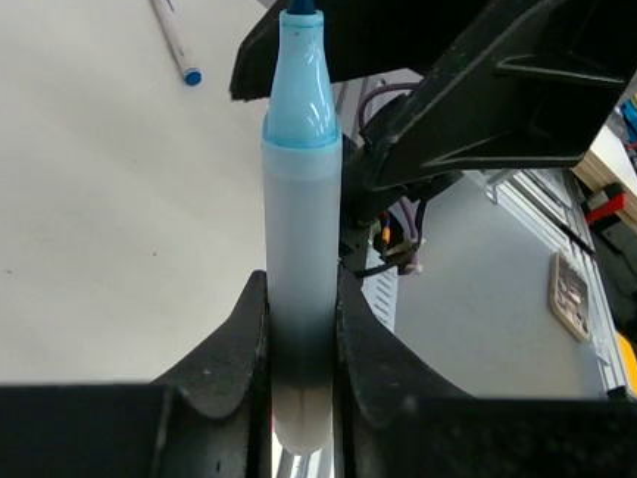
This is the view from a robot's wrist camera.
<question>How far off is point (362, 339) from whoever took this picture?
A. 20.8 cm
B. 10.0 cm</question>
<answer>B</answer>
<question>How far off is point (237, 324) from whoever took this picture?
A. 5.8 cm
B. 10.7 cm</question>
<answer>B</answer>
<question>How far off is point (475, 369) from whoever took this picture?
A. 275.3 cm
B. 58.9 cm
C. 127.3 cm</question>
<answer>B</answer>
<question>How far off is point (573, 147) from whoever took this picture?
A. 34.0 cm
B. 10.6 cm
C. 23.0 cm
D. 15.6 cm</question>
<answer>D</answer>
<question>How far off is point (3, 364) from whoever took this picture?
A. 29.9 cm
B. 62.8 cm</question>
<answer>A</answer>
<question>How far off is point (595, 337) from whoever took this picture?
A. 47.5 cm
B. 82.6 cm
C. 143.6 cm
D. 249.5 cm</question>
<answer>B</answer>
